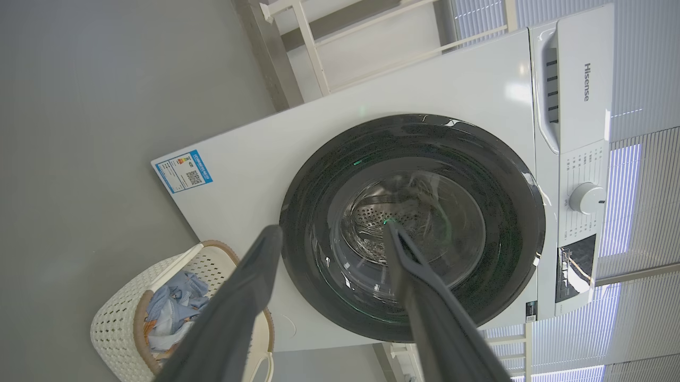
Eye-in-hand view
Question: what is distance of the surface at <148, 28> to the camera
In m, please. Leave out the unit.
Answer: 0.593

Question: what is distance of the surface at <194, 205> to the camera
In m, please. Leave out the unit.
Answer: 0.525

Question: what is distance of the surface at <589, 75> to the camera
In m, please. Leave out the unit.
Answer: 0.349

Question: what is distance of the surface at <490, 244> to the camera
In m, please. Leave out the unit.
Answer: 0.465

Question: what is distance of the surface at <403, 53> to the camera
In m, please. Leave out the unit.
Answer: 1.031

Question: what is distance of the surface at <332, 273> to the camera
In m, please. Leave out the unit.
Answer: 0.523

